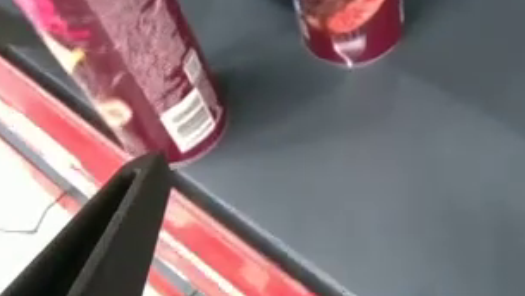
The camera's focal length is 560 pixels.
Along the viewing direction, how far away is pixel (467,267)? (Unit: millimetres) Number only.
255
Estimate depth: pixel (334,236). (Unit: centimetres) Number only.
28.0
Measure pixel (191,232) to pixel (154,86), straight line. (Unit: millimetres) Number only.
85
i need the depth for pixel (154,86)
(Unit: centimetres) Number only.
27.7
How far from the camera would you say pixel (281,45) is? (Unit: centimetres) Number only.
36.5
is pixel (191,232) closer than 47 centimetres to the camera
yep
